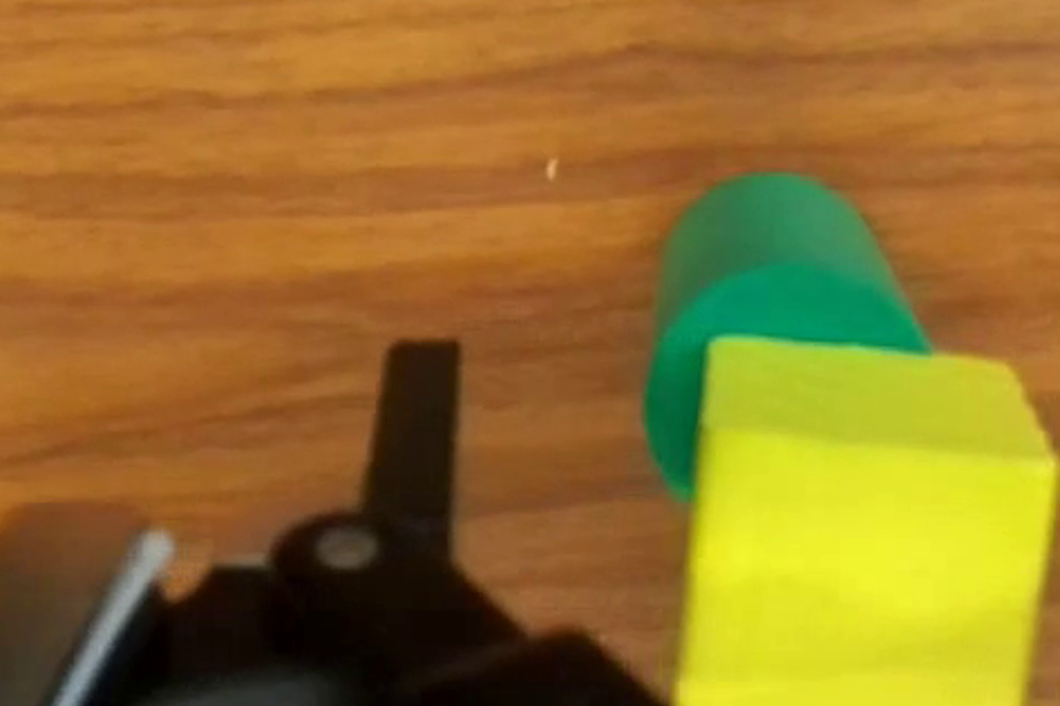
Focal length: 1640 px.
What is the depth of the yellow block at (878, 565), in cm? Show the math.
Real size ≈ 3.0 cm
Endpoints: (692, 547), (1041, 581)
Size in pixels = √((1041 - 692)² + (581 - 547)²) = 351 px
Distance from the camera = focal length · real size / size in pixels = 1640 · 3.0 / 351 = 14.0 cm
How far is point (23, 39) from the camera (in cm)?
23.2
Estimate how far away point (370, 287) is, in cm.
23.3
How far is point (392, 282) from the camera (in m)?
0.232
